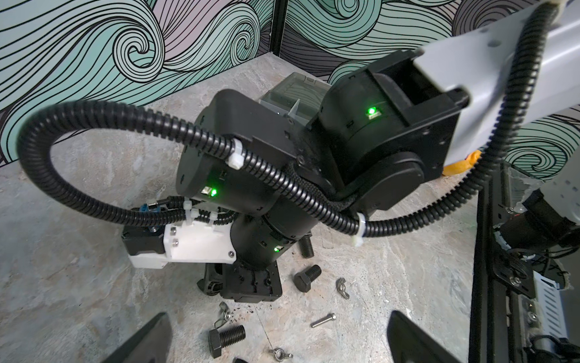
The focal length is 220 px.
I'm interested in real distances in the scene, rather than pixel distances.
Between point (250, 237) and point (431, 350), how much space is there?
0.477ft

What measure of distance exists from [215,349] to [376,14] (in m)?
0.78

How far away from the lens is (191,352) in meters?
0.25

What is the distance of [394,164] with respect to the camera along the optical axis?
0.13 m

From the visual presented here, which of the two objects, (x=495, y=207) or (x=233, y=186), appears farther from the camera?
(x=495, y=207)

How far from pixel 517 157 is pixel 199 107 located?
838 mm

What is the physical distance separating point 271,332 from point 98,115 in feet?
0.93

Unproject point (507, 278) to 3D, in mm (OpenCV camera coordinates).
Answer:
(371, 155, 395)

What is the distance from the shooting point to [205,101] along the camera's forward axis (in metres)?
0.54

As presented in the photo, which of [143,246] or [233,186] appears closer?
[233,186]

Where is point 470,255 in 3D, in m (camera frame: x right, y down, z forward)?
(0.330, 0.128, 0.424)

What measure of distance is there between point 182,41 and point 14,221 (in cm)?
45.1

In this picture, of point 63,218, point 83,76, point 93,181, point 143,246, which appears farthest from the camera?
point 83,76

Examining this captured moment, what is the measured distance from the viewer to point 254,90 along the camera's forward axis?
2.021 feet

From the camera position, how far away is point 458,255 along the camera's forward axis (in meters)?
0.42

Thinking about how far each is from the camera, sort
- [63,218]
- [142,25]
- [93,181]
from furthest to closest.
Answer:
[142,25], [93,181], [63,218]

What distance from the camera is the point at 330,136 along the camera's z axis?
6.40 inches

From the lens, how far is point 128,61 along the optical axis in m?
0.45

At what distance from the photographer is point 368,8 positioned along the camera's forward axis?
637mm

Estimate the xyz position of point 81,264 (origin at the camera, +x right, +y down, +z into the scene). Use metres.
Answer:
(-0.269, 0.101, 0.274)

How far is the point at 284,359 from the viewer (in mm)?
263

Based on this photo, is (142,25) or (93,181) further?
(142,25)

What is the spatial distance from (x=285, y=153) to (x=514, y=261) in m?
0.52
